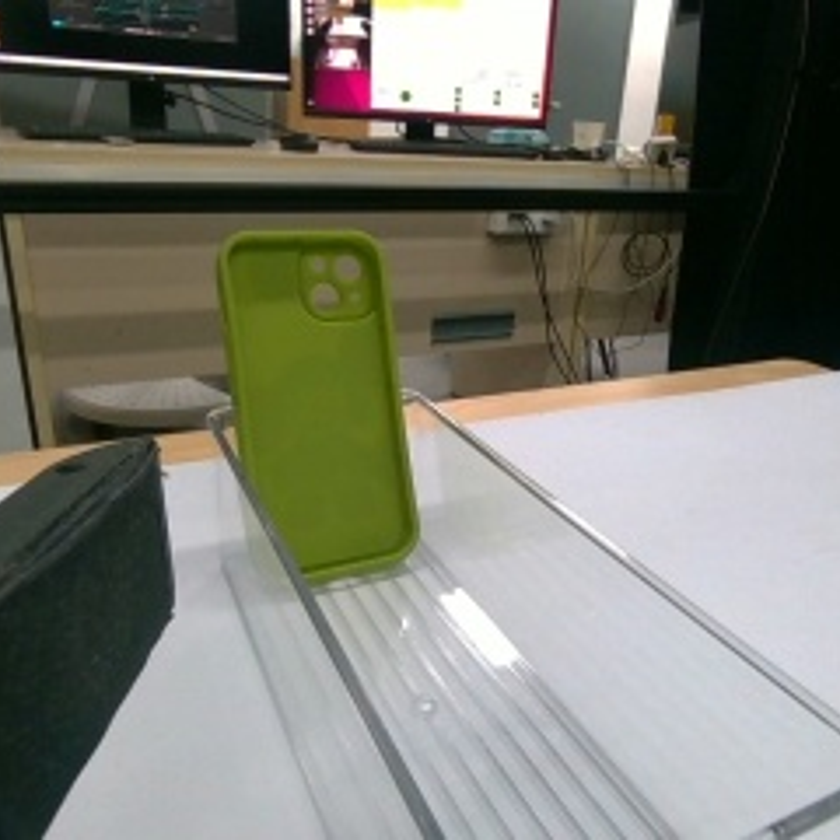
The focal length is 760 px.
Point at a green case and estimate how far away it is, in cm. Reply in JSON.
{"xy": [302, 285], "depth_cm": 34.1}
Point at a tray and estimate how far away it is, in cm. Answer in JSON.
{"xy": [516, 694], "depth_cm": 27.9}
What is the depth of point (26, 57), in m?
1.513
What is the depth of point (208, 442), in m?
0.528
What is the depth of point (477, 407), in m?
0.621
